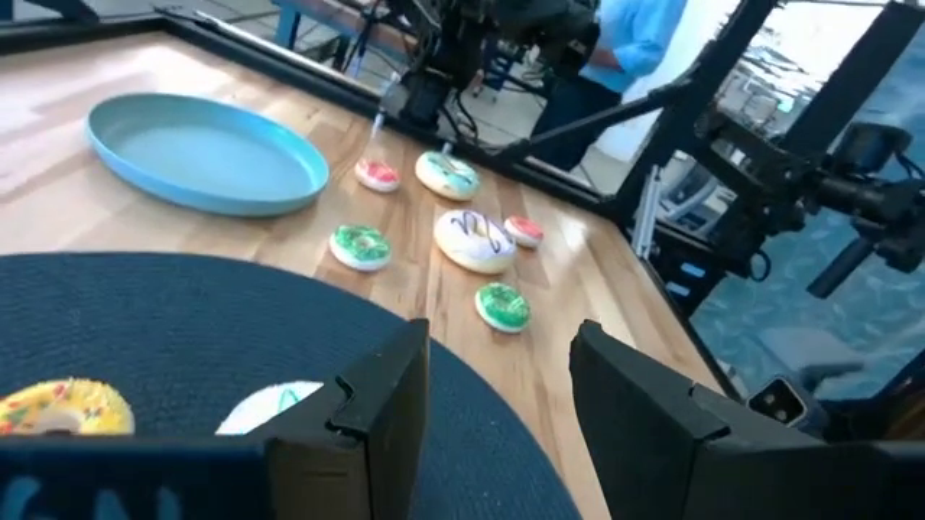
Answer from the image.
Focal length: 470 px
In the camera's image, would moving the tiny yellow donut at pixel [78, 406] straight to the right head it toward the white donut at pixel [477, 244]?

yes

In a mirrored copy of this image, which would be further left, the tiny yellow donut at pixel [78, 406] or the white donut at pixel [477, 244]?

the white donut

Does the tiny yellow donut at pixel [78, 406] fail to be nearer the lens than the white donut at pixel [477, 244]?

no

